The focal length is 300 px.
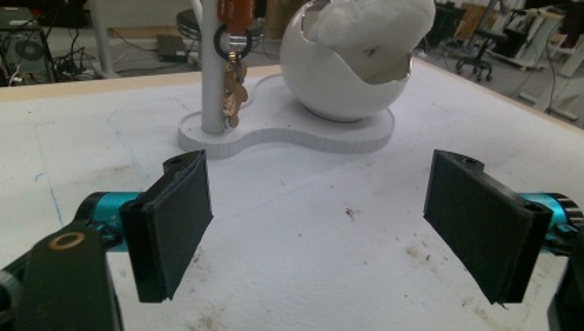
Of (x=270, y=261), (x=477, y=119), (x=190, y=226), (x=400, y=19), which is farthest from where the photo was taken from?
(x=477, y=119)

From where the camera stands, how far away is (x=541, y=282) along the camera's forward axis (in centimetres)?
21.0

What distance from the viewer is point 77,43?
175.6 cm

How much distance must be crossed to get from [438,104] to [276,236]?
42.1 centimetres

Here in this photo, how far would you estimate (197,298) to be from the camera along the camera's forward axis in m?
0.150

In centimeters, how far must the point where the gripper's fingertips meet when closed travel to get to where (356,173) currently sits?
16.8

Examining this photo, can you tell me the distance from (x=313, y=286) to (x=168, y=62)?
2033 mm

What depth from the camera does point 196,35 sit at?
1001mm

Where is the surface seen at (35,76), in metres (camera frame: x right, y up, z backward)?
(-1.066, 0.367, -1.234)

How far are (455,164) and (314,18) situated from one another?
0.240m

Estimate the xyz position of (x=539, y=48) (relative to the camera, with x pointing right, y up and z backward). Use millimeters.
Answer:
(3005, 1398, -3576)

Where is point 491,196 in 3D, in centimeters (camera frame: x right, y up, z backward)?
(5.2, -0.8, -7.7)

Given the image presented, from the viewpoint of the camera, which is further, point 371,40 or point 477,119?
point 477,119

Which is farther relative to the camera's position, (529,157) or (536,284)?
(529,157)

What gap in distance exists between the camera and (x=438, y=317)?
0.169 m

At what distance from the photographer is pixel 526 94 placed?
9.712ft

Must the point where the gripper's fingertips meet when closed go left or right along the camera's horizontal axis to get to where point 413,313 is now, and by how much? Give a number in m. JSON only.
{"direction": "right", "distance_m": 0.059}

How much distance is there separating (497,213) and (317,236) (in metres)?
0.135

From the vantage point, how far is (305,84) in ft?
0.917

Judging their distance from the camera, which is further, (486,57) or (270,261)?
(486,57)

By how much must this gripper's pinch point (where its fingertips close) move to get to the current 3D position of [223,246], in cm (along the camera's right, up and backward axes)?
(-5.1, -4.2, -6.6)

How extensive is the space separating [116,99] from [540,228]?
1.074 feet

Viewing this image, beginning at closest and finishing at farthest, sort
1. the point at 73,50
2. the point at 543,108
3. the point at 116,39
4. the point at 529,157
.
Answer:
1. the point at 529,157
2. the point at 73,50
3. the point at 116,39
4. the point at 543,108

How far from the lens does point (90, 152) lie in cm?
22.2

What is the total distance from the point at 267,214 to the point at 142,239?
146 mm

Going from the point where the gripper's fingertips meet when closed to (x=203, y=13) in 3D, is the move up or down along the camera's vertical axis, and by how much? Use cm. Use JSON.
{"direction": "up", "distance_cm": 11.1}

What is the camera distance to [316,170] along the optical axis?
26.2cm
